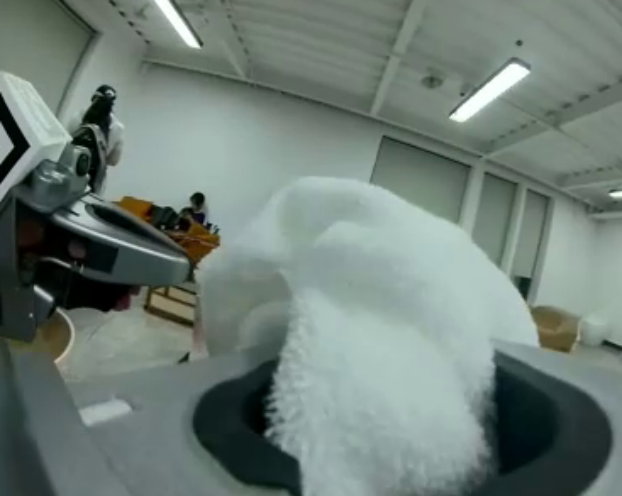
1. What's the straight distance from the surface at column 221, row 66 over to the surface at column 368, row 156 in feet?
It's about 8.4 feet.
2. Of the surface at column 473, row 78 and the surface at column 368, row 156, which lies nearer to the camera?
It's the surface at column 473, row 78.
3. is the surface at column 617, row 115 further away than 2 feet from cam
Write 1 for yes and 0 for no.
1
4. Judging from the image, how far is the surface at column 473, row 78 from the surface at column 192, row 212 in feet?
My estimate is 12.4 feet.
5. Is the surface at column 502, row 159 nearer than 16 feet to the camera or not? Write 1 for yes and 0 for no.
1
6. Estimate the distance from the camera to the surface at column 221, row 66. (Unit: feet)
That's 10.8 feet.
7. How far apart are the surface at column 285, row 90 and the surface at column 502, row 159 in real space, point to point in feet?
Estimated: 11.4 feet.
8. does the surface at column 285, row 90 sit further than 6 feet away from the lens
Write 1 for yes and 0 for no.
1
